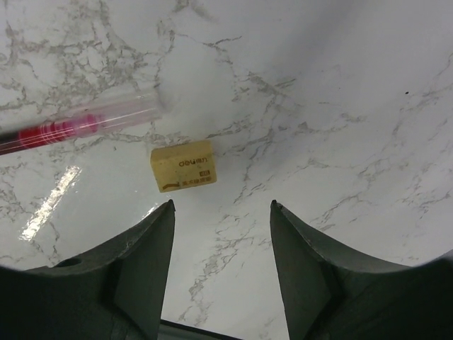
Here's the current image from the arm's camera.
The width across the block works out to 32 mm.
